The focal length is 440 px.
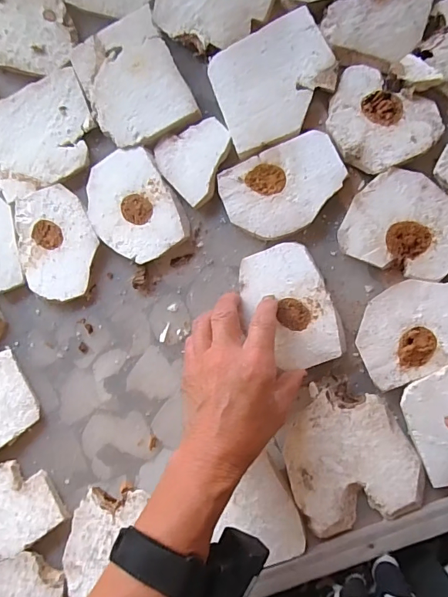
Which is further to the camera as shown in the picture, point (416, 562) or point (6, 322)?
point (6, 322)

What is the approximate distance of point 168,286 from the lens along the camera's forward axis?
42.0cm

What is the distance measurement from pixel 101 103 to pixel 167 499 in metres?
0.352

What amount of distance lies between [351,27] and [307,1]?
4.4 centimetres

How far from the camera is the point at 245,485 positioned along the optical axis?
390 millimetres

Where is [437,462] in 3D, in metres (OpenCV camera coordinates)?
(0.172, 0.133, 0.356)

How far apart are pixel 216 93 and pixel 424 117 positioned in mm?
177

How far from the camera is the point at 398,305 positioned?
0.363 metres

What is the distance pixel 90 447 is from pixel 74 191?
262 mm

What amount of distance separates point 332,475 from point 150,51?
0.410 metres

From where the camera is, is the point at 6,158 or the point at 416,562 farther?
the point at 6,158

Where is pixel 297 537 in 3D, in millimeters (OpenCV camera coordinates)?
(63, 203, 373)

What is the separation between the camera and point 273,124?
1.263 ft

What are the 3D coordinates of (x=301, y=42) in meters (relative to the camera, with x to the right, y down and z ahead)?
(0.066, -0.218, 0.378)

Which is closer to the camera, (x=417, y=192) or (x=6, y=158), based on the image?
(x=417, y=192)

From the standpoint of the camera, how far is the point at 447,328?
1.170 feet

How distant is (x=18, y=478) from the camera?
1.392 ft

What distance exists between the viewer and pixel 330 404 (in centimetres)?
37.9

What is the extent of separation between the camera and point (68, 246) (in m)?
0.424

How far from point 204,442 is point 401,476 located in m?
0.172

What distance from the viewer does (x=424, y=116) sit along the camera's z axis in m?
0.369
